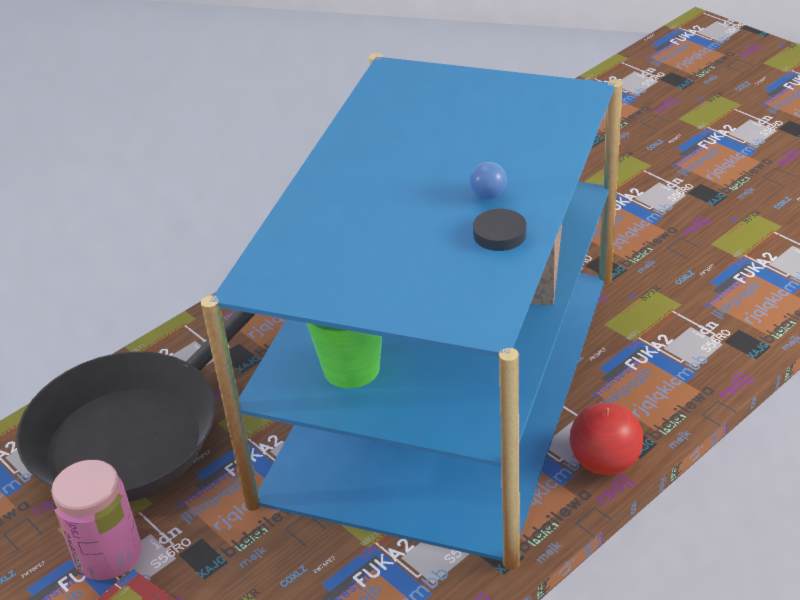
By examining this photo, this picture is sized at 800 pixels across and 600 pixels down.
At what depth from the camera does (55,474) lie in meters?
1.512

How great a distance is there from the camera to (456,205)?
135.7cm

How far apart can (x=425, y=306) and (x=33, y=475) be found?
53.9 centimetres

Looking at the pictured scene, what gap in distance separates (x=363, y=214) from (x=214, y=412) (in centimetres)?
33.4

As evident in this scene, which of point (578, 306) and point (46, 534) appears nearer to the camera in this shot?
point (46, 534)

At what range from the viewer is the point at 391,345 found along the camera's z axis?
1.419 meters

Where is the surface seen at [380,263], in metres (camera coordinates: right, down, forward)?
(-0.020, -0.037, 1.289)

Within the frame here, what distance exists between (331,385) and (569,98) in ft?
1.490

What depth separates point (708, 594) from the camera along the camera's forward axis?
2.289m

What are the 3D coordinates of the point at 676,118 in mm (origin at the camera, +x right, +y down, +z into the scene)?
(444, -292, 2023)

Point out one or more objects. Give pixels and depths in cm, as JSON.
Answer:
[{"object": "ball", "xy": [488, 180], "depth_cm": 133.4}, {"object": "jar", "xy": [96, 519], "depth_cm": 132.3}]

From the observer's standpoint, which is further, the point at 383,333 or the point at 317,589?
the point at 317,589

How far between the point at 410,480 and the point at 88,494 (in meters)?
0.368

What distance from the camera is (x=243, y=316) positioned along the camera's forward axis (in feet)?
5.340

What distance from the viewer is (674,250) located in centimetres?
176.7

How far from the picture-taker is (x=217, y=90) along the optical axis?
3777mm

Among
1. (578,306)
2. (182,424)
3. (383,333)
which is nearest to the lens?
(383,333)

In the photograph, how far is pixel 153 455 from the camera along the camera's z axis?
5.003 feet
